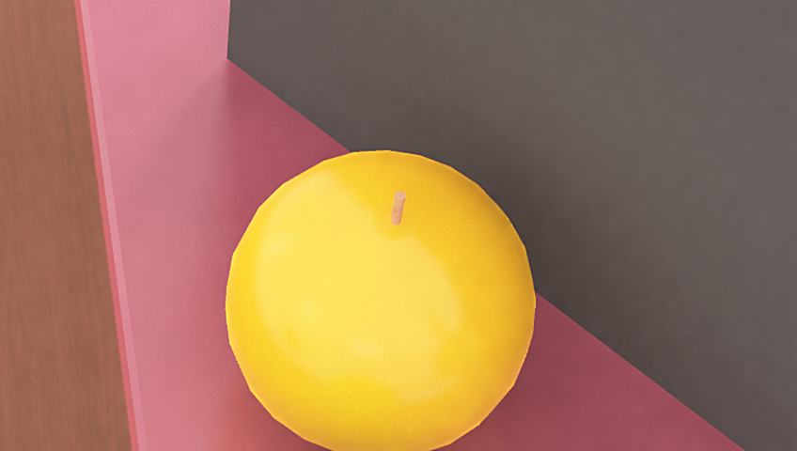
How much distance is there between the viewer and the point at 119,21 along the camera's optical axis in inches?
24.14

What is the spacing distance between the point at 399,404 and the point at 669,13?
0.111 meters

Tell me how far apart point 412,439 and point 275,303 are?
0.047m

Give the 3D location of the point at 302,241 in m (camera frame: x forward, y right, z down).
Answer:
(0.492, -0.023, 0.004)

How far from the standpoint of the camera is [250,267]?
501 millimetres

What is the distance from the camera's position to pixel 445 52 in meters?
0.533

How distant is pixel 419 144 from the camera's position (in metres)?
0.567

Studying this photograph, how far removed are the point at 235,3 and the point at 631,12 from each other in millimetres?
151

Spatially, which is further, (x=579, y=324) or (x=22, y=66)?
(x=22, y=66)

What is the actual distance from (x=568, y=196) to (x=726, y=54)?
0.085 meters

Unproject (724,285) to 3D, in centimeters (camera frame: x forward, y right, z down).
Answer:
(51.2, 8.1, 1.5)

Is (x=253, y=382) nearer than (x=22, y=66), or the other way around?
(x=253, y=382)

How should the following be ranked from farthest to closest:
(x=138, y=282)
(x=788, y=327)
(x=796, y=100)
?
(x=138, y=282) > (x=788, y=327) > (x=796, y=100)

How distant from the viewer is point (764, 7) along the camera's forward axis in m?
0.445

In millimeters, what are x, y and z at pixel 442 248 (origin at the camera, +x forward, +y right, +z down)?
(490, 10, 5)

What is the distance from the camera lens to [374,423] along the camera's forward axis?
1.618ft

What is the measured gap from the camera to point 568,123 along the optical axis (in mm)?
516

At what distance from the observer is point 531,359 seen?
1.833ft

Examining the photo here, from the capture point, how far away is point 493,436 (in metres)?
0.543

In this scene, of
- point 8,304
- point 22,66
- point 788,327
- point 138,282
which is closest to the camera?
point 788,327

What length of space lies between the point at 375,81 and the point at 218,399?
9.7 cm

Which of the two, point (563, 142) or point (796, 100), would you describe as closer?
point (796, 100)
